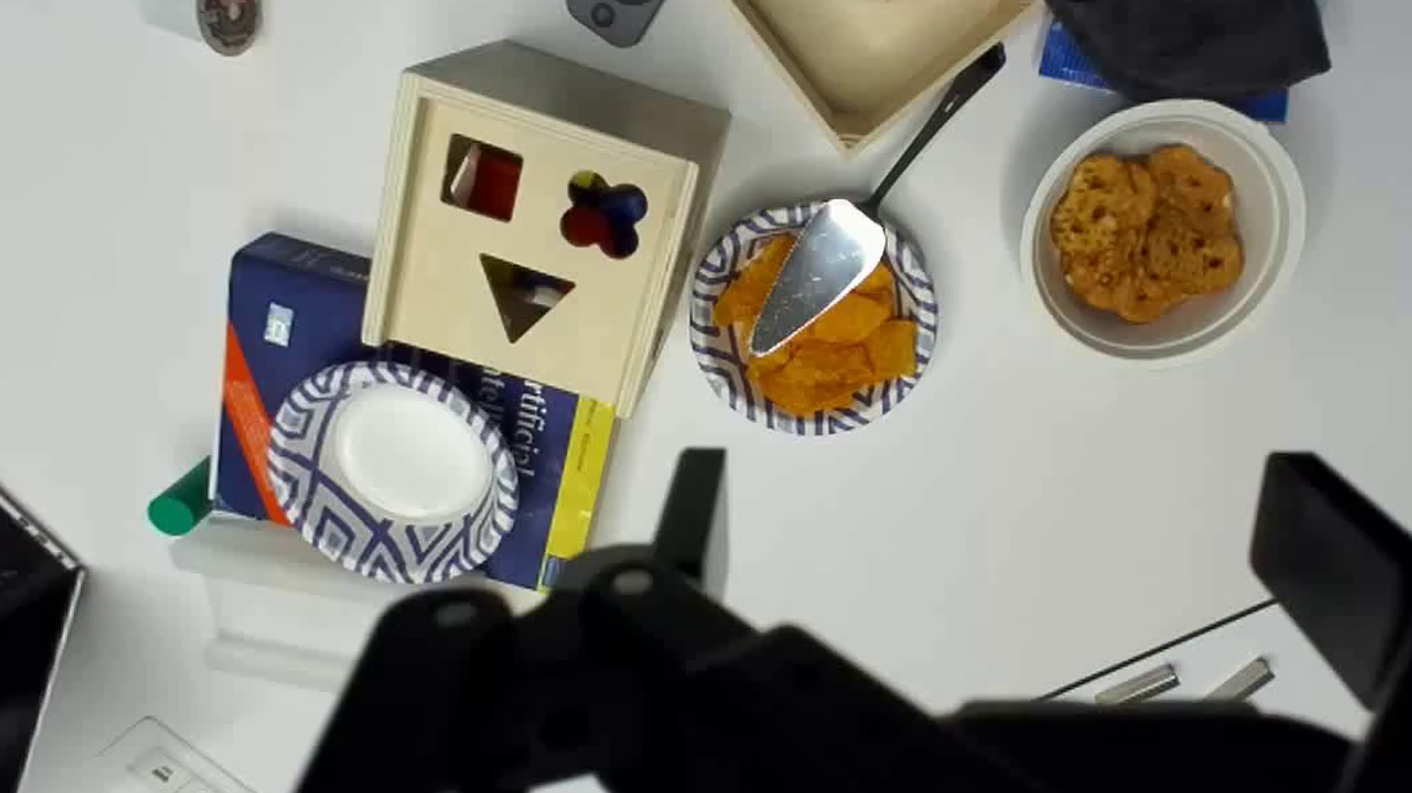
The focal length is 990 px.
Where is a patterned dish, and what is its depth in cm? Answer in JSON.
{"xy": [922, 302], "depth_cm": 59.2}
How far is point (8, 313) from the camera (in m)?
0.654
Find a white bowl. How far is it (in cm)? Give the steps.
Position in the image: (1265, 280)
Opposite edges: (1063, 330), (1265, 128)
Size in pixels = √((1265 - 1063)² + (330 - 128)²) = 286 px
Physical size ≈ 15.0 cm
Depth = focal length · physical size / size in pixels = 990 · 15.0 / 286 = 51.9 cm
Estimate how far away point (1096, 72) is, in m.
0.524
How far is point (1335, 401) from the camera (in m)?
0.642
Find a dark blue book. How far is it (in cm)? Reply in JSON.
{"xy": [544, 423], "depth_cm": 61.3}
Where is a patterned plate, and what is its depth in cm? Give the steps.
Position in the image: (396, 558)
Opposite edges: (268, 472), (515, 472)
Size in pixels = 515 - 268 = 247 px
Physical size ≈ 15.1 cm
Depth = focal length · physical size / size in pixels = 990 · 15.1 / 247 = 60.5 cm
